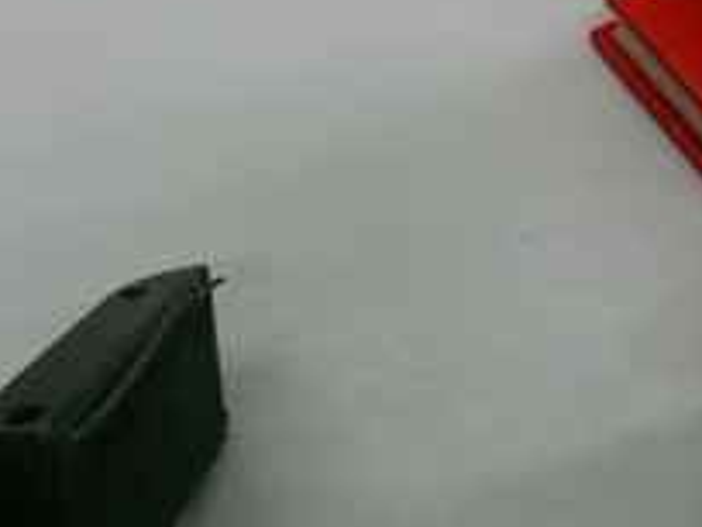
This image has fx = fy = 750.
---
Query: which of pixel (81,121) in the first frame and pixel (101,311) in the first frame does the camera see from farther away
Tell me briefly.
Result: Pixel (81,121) in the first frame is more distant.
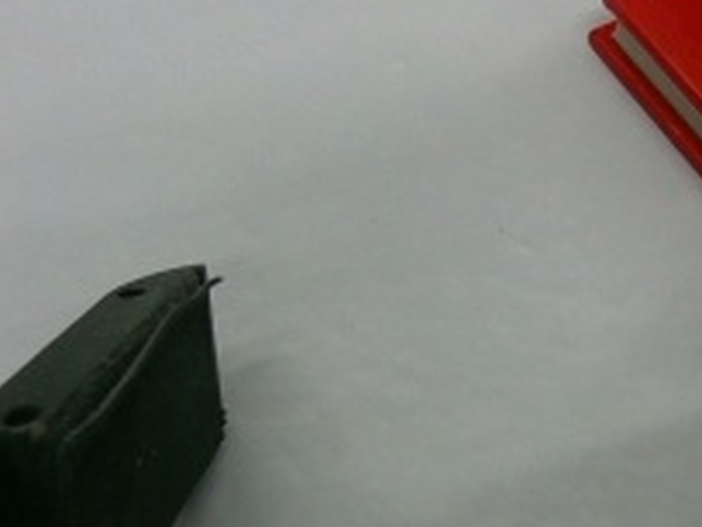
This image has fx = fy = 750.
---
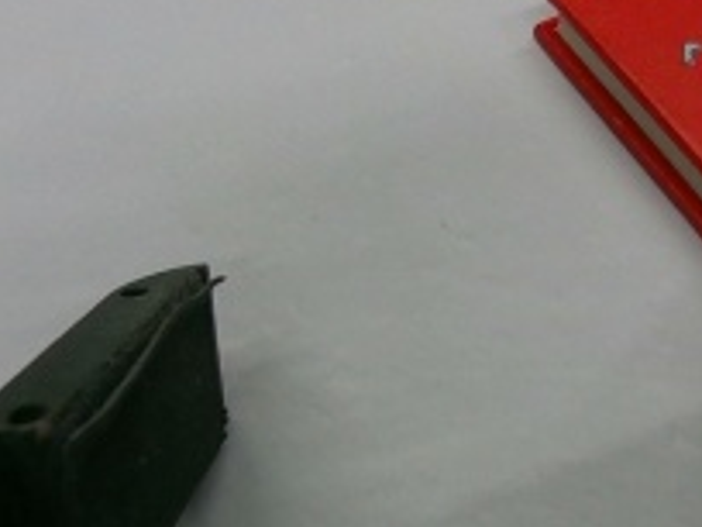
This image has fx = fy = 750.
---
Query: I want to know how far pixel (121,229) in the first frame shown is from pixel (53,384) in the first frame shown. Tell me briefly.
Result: About 5.8 cm apart.
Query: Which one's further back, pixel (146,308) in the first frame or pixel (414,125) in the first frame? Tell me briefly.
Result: I think pixel (414,125) in the first frame.
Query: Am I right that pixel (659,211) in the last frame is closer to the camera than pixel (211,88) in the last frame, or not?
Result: Yes
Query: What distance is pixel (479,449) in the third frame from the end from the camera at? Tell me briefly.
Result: It's roughly 9.9 cm from the lens.
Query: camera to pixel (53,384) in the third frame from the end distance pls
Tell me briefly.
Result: Pixel (53,384) in the third frame from the end sits about 6.7 cm away.
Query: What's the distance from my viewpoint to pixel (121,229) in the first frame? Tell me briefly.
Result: Maybe 12.2 cm.
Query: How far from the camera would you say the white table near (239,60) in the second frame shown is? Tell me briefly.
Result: Looks like 13.6 cm.
